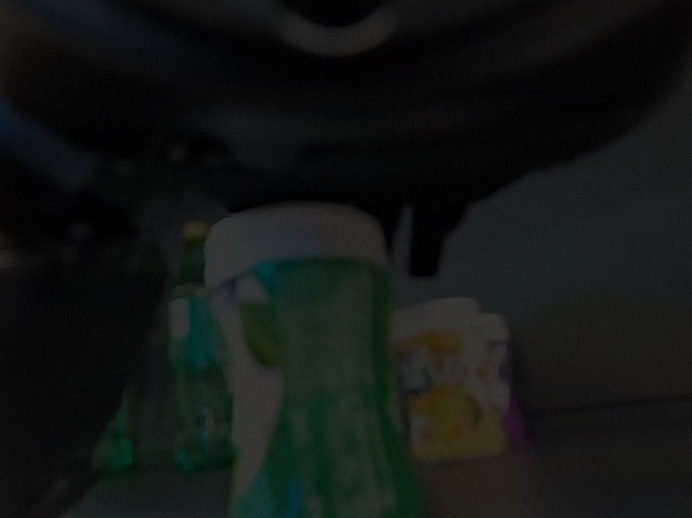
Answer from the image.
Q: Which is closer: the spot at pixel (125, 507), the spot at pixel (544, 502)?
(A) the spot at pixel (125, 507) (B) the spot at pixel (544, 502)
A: B
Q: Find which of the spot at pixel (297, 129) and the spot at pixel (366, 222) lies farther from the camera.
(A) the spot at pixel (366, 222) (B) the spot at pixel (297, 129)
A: A
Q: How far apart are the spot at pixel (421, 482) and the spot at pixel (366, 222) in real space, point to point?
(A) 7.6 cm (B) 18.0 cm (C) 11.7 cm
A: C
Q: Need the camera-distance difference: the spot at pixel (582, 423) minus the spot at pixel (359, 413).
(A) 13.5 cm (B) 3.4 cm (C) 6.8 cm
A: A
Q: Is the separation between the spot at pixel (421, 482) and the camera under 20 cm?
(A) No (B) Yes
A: B
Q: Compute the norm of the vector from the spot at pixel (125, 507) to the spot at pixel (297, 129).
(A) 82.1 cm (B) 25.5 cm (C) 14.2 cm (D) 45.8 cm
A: B
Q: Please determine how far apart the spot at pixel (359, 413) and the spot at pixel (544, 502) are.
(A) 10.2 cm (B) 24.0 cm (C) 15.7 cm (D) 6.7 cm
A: D
